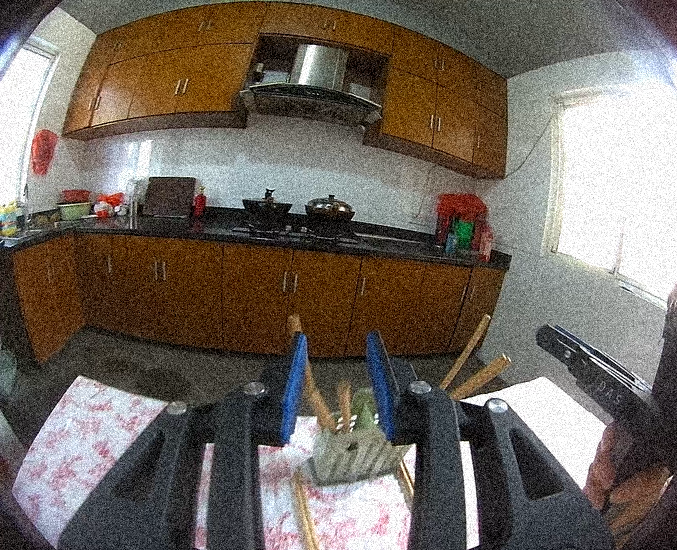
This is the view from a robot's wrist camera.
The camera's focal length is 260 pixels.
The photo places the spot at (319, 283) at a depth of 1.4 m.
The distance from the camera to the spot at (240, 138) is 1.6 m.
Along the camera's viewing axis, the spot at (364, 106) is 1.3 m out.
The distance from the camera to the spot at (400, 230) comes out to 2.0 m.
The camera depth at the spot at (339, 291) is 1.5 m.
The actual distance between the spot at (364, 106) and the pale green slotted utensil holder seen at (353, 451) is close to 1.6 m.
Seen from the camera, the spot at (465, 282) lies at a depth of 1.6 m.
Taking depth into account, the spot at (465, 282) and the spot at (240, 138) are 1.9 m apart.
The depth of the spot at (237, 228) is 1.5 m.
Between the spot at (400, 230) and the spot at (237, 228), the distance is 1.2 m.
